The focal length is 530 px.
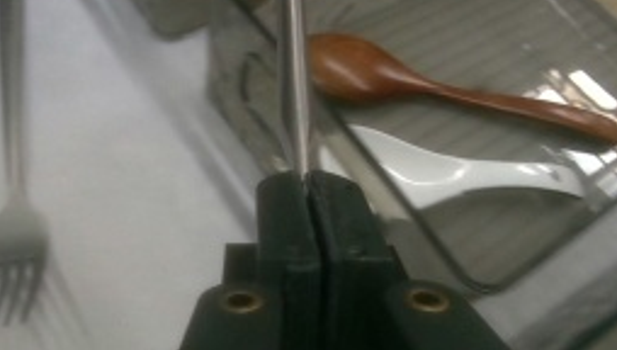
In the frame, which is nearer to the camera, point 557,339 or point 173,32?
point 557,339

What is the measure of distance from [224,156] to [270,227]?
0.160m

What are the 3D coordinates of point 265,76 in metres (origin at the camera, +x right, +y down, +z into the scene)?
(-0.016, -0.036, 0.195)

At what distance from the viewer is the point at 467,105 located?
0.283 metres

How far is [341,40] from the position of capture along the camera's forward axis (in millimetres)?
270

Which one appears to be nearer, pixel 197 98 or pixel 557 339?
pixel 557 339

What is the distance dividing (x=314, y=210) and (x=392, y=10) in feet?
0.804

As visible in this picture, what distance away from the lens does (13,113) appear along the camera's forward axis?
0.231 metres

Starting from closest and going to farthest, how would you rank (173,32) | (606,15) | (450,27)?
(173,32) < (450,27) < (606,15)

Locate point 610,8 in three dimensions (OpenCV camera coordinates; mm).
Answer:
(187, -104, 348)

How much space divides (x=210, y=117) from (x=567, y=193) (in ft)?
0.585

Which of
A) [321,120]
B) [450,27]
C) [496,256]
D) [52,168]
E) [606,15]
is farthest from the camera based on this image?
[606,15]

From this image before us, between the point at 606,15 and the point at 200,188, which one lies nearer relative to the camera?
the point at 200,188

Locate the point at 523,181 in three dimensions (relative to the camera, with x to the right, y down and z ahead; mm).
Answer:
(98, 3, 254)

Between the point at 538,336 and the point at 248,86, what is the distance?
0.159 metres

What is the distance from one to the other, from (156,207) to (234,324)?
0.552ft

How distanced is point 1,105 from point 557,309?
26.5 cm

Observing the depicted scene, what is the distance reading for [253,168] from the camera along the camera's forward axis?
243 millimetres

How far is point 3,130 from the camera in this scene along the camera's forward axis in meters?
0.226

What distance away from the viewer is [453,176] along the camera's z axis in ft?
0.803

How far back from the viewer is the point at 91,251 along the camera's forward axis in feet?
0.684

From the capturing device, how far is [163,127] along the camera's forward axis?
0.244 metres

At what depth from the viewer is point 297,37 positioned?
0.167 meters
